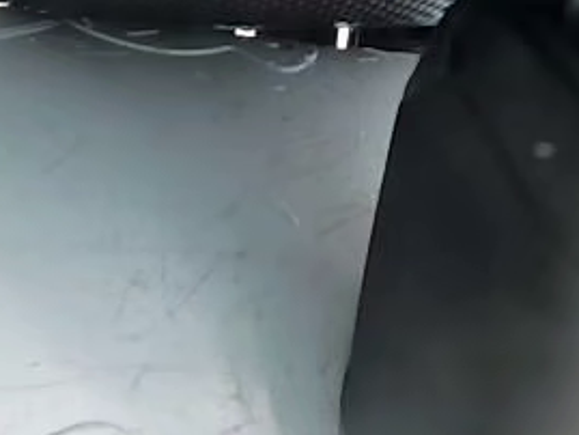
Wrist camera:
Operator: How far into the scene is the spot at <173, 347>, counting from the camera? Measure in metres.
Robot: The spot at <173, 347> sits about 0.076 metres away.
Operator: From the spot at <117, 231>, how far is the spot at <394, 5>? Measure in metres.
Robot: Somewhere around 0.042 metres.
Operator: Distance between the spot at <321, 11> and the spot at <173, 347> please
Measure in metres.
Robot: Roughly 0.044 metres in a straight line.
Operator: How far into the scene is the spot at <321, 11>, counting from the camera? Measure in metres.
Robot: Looks like 0.076 metres.
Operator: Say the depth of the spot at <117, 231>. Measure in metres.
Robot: Approximately 0.075 metres.
